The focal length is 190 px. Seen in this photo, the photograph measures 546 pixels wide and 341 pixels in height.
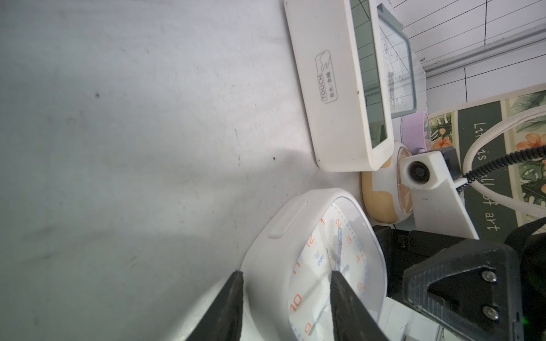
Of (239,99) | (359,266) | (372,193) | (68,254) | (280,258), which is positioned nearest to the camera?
(68,254)

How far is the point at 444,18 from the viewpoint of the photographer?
1.424 ft

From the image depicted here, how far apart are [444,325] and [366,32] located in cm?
19.5

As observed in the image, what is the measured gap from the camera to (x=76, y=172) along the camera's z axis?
66mm

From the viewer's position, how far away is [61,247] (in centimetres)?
6.3

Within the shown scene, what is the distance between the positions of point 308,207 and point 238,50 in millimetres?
96

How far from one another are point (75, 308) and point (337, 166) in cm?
15.1

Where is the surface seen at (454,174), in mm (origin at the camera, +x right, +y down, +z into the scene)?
(161, 3, 180)

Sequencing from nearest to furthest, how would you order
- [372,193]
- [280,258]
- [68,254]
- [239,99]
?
[68,254], [280,258], [239,99], [372,193]

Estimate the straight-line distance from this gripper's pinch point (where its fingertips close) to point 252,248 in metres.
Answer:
0.025

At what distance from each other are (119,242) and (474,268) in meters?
0.204

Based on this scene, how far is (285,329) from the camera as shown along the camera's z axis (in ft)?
0.279

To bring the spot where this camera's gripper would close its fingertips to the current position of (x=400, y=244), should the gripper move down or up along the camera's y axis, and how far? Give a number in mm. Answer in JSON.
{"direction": "down", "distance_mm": 23}

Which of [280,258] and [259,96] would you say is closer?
[280,258]

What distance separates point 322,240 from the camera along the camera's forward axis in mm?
116

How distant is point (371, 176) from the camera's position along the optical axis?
0.211 m

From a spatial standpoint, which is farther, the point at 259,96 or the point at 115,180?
the point at 259,96

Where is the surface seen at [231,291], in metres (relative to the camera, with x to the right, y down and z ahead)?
(-0.021, 0.046, 0.079)

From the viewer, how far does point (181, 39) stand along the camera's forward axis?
91 millimetres

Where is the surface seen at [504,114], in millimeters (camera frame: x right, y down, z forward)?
(397, -95, 342)

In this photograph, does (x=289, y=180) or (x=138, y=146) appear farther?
(x=289, y=180)

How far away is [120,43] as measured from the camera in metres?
0.075

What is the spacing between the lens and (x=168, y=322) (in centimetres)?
8.4

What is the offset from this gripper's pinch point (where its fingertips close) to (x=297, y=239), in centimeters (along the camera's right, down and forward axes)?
(0.7, -1.8, 0.0)

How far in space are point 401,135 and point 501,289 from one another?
11.21 inches

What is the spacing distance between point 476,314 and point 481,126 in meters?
0.376

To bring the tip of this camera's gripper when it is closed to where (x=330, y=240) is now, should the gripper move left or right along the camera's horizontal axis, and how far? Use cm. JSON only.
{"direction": "right", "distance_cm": 3.0}
